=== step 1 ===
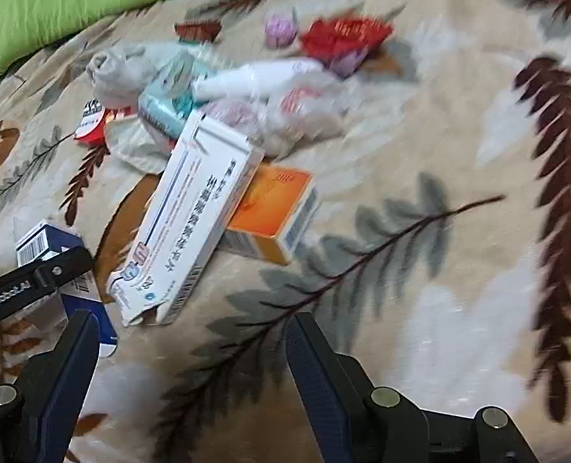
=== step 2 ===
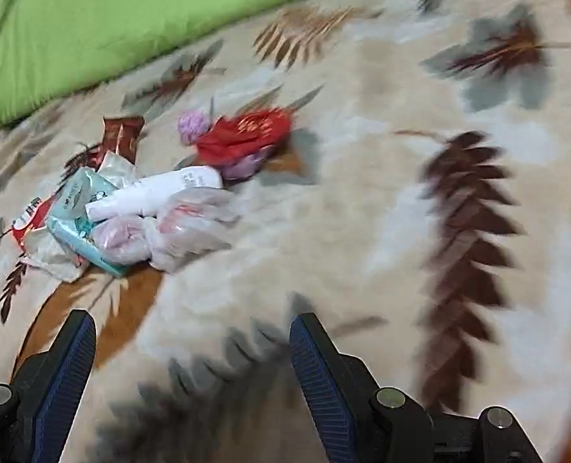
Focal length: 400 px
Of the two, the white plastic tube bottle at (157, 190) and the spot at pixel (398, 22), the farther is the spot at pixel (398, 22).
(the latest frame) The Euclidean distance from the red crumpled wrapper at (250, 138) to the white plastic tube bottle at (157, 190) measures 7.4 centimetres.
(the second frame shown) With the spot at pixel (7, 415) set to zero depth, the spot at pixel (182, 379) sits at 14.0 centimetres.
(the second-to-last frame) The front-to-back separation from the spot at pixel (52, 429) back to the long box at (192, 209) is 13.5 centimetres.
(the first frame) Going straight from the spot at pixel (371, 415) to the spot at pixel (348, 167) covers 17.2 centimetres.
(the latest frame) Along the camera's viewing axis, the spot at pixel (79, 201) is 24.9 centimetres out.
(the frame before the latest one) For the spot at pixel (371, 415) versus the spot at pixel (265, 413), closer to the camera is the spot at pixel (371, 415).
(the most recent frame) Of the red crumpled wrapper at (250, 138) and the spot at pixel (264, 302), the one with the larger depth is the red crumpled wrapper at (250, 138).
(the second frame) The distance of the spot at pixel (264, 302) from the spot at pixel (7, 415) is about 16.1 centimetres.
